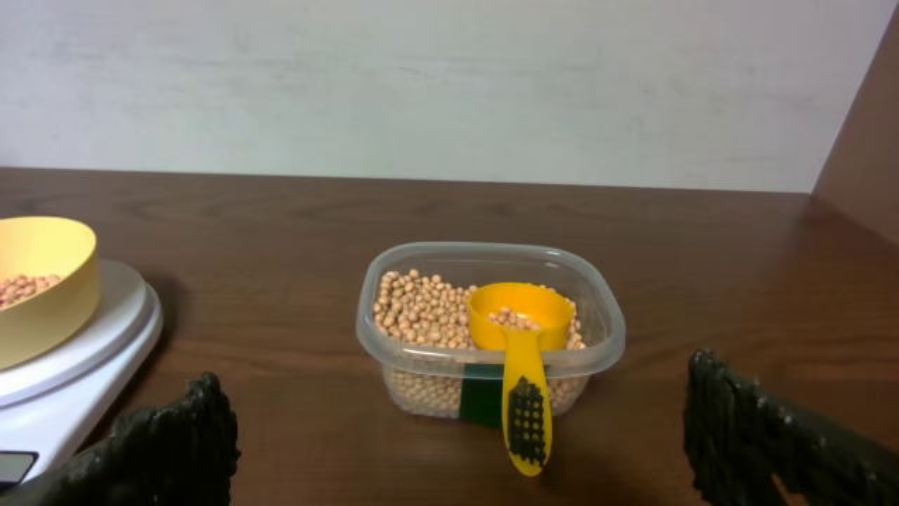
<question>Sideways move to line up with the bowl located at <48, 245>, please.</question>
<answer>Approximately 27.8 cm left.</answer>
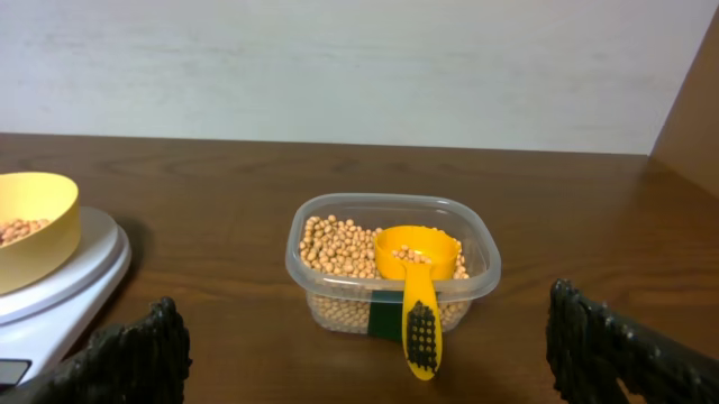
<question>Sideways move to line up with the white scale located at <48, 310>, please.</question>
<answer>Approximately 22.9 cm left.</answer>
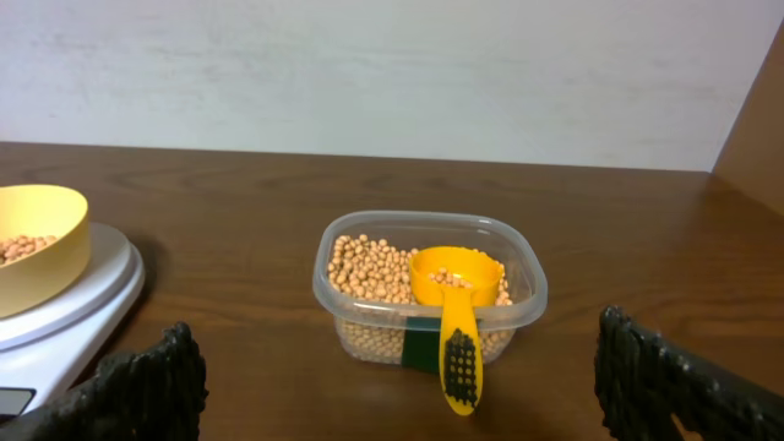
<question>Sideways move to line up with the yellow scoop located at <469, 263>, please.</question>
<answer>Approximately 6.3 cm right.</answer>
